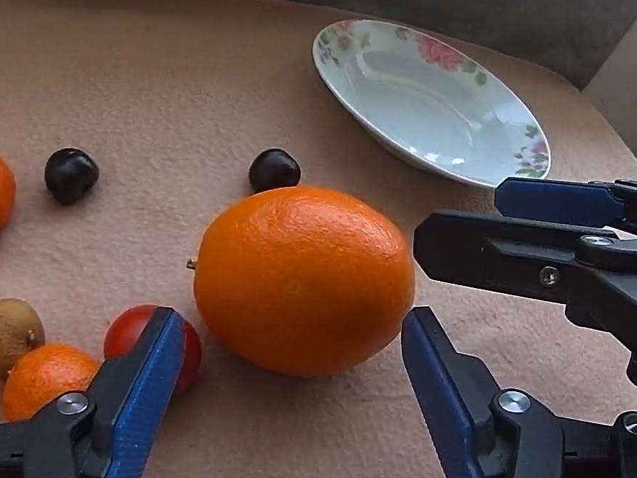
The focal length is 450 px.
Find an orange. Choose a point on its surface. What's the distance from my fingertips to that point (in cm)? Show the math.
Where the fingertips would meet: at (293, 316), depth ≈ 13.1 cm
Orange: at (304, 279), depth ≈ 12.2 cm
Forward = object depth - fingertip depth = 12.2 - 13.1 = -0.9 cm
Right of the fingertips ≈ 0.3 cm
Down from the fingertips ≈ -1.3 cm
Straight-line distance = √(forward² + right² + down²) = √((-0.9)² + 0.3² + (-1.3)²) = 1.6 cm
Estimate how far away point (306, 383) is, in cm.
15.5
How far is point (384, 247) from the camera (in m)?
0.131
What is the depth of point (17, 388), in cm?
10.0
